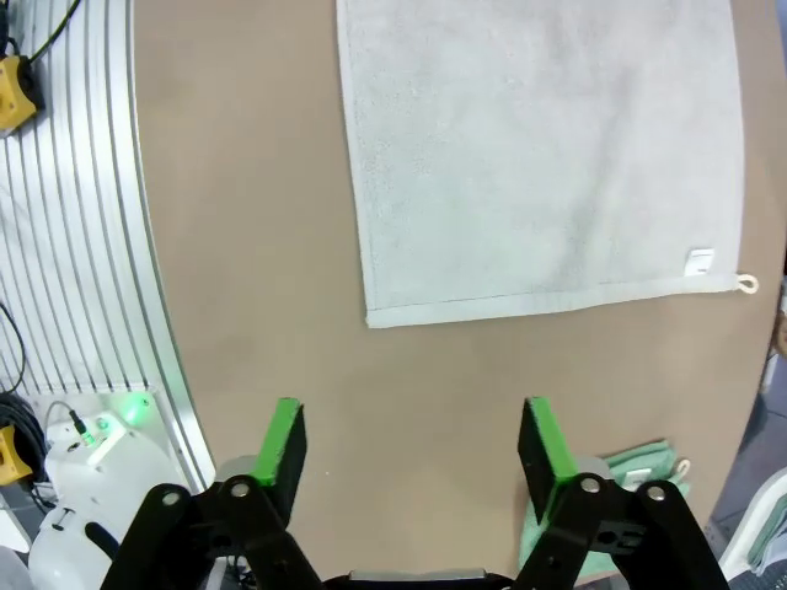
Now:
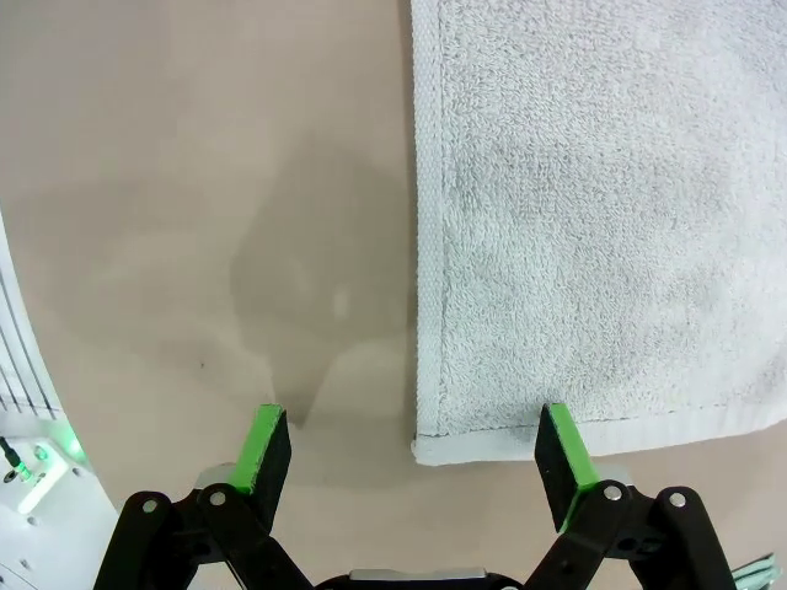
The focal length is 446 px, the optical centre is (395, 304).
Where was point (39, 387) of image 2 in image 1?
[104, 371]
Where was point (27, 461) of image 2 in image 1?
[91, 430]
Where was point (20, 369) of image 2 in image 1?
[88, 358]
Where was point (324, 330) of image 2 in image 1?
[320, 264]
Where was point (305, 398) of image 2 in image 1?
[313, 300]
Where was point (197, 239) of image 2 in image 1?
[265, 228]
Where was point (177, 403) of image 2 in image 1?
[249, 312]
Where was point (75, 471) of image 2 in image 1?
[131, 433]
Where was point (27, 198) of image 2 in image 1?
[171, 213]
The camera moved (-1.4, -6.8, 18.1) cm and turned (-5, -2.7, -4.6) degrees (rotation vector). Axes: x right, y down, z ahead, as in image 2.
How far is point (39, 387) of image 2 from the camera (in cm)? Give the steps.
Same point in image 1: (104, 371)
Lens distortion: too large to triangulate
Estimated depth ≈ 32.9 cm
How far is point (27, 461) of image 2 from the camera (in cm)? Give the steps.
Same point in image 1: (91, 430)
Lens distortion: too large to triangulate
Estimated depth ≈ 31.9 cm
